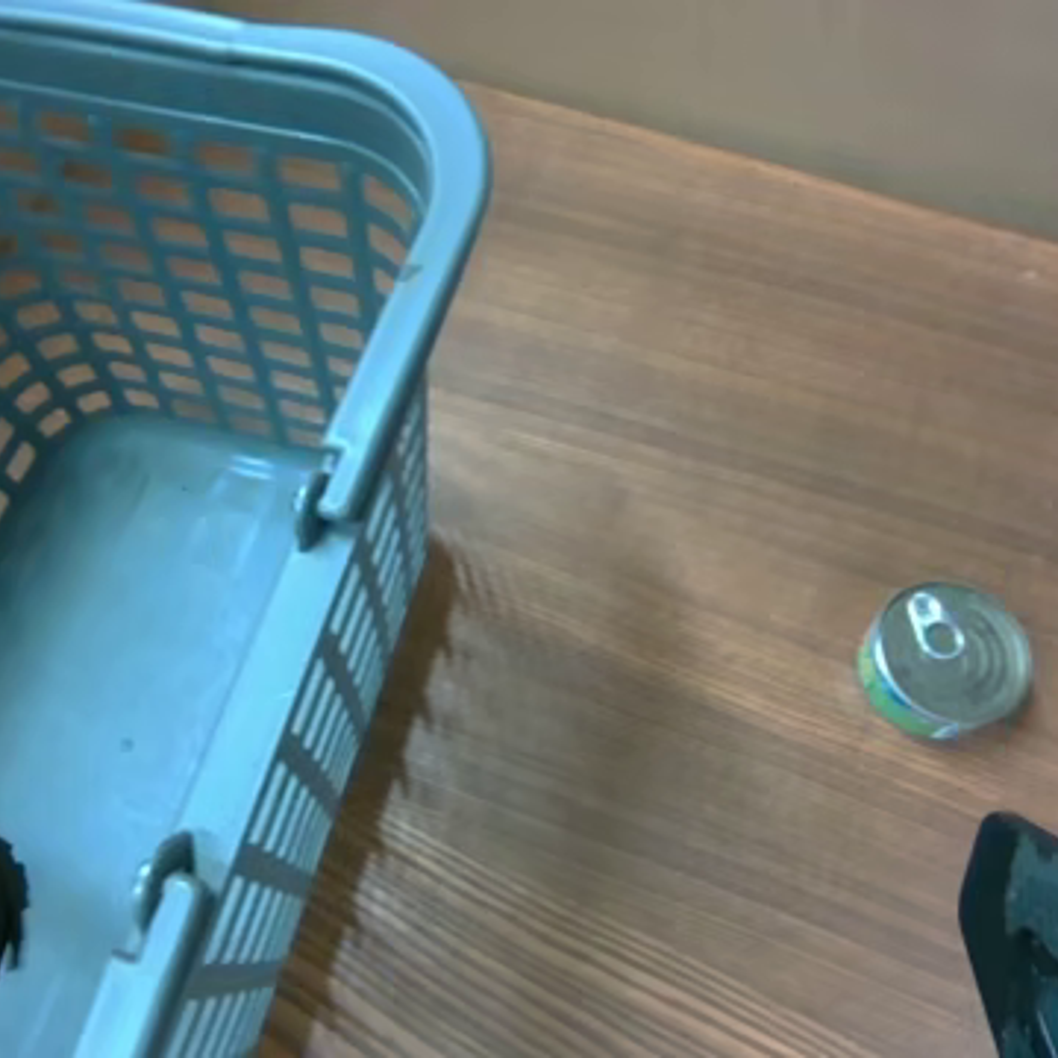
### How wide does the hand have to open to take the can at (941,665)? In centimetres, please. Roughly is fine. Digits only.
8

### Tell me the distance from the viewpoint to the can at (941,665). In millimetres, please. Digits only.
472

